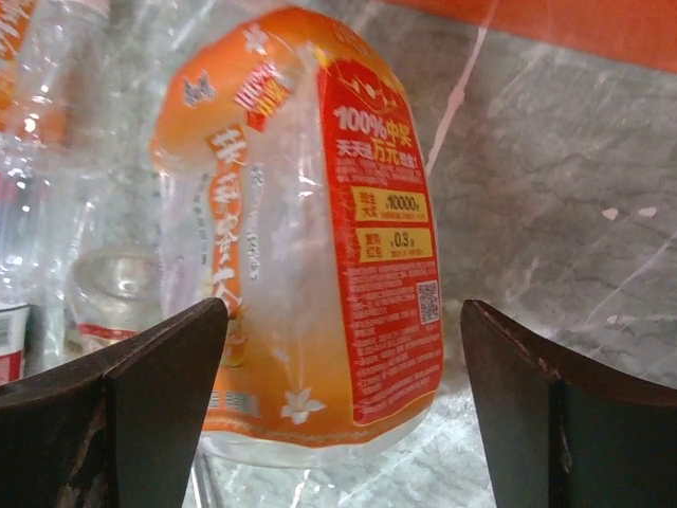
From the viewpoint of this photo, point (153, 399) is 10cm away.
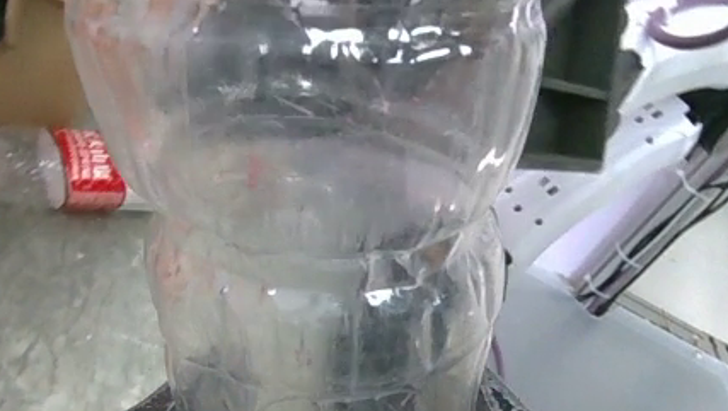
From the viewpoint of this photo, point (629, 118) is 55cm away.
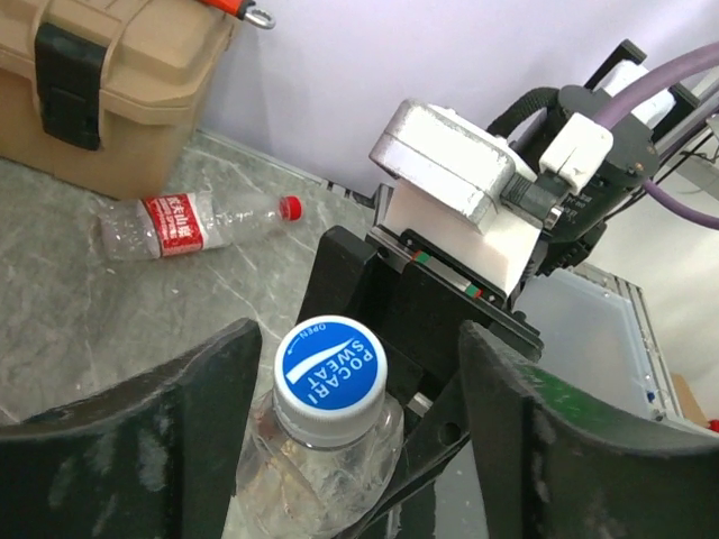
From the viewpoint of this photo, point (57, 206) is 54cm away.
